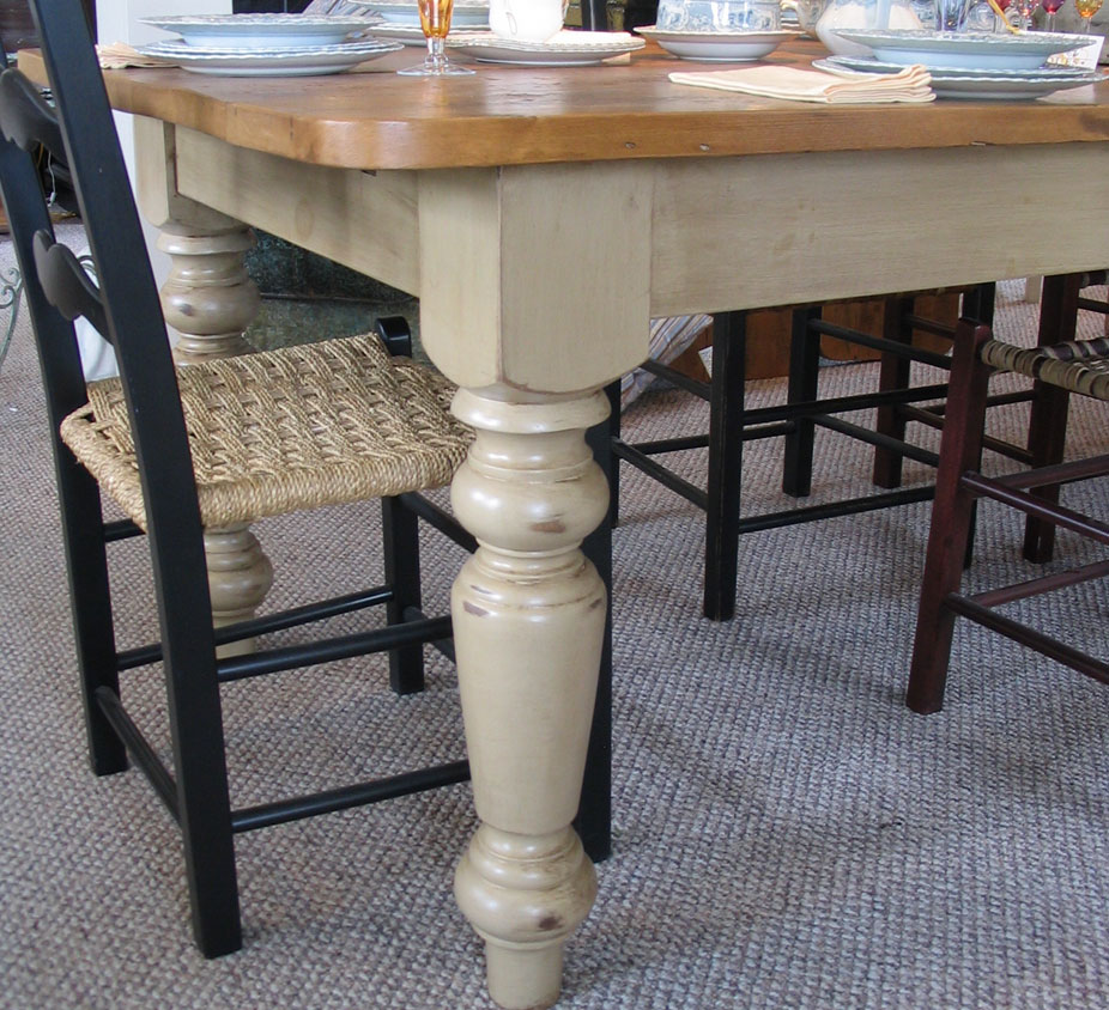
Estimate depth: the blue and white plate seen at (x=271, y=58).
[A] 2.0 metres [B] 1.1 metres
[A] 2.0 metres
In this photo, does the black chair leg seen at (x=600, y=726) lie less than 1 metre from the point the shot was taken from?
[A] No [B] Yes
[A] No
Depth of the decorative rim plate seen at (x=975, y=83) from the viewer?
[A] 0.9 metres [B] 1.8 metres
[B] 1.8 metres
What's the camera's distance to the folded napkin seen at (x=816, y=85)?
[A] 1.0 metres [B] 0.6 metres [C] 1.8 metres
[C] 1.8 metres
